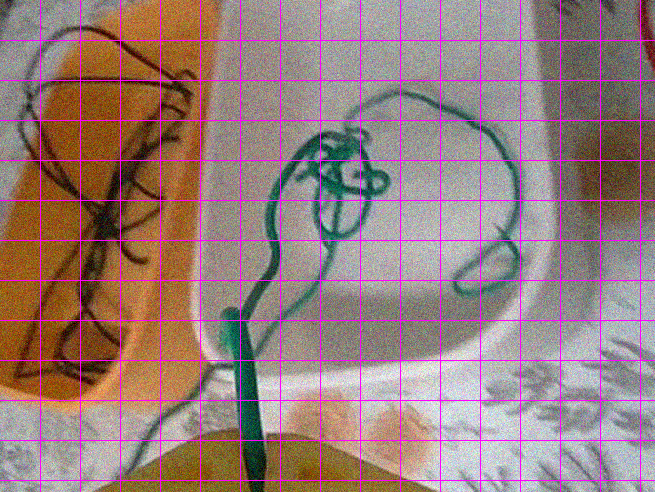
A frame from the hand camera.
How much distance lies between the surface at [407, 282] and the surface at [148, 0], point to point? Best guess: 240 mm.
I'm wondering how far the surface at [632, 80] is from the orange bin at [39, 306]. About 359 mm, straight-line.
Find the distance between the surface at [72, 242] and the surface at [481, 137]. I get 282 mm.
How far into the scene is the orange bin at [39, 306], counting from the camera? Approximately 471 mm.
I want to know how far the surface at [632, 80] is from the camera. Estimated at 314 mm.
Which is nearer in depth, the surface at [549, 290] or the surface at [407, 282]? The surface at [549, 290], by the look of it.
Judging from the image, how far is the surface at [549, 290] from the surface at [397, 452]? Around 114 mm, point to point.
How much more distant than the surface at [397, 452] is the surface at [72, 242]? The surface at [72, 242] sits 164 mm further back.
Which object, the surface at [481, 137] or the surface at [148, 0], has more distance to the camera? the surface at [148, 0]
